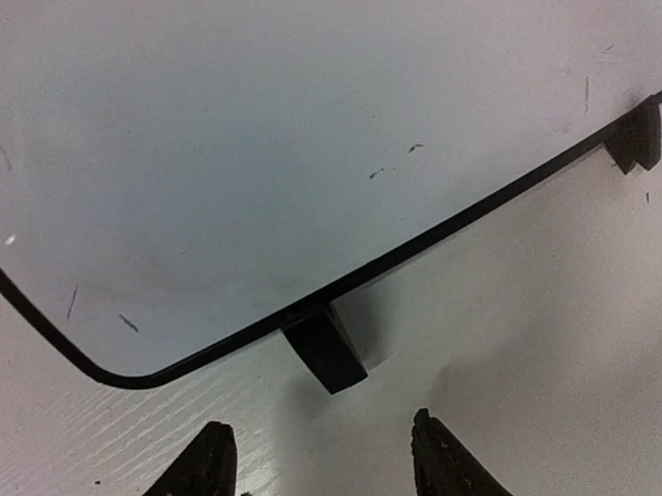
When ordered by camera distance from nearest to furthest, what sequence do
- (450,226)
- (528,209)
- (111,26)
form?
(111,26) < (450,226) < (528,209)

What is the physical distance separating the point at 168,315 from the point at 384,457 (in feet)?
0.275

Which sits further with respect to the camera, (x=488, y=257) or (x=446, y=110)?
(x=488, y=257)

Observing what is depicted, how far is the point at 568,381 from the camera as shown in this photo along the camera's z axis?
117 millimetres

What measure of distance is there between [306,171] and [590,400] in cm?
12.8

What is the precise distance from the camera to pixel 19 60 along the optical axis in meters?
0.059

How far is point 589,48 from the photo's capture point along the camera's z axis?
10.1 centimetres

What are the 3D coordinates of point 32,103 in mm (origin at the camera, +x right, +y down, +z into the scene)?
(-67, -33, 64)

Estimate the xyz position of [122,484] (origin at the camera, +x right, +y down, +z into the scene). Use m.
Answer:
(-0.083, 0.095, 0.119)

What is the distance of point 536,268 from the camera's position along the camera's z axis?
134 mm

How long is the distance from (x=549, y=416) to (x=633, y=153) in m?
0.120

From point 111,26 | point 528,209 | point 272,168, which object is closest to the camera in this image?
point 111,26

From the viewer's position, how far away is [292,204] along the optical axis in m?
0.097

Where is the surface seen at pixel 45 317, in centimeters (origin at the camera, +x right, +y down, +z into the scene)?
(-8.2, 2.0, 8.8)

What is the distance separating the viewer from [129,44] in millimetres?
66

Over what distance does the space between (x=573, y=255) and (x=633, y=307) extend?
3.6 centimetres

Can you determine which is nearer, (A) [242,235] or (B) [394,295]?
(A) [242,235]

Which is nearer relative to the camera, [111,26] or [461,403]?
[111,26]

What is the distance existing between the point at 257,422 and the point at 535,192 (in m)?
0.141

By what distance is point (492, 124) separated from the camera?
0.104 m

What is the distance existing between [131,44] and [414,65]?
0.067 meters

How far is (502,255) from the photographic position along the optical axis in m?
0.137

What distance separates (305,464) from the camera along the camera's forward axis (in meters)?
0.118
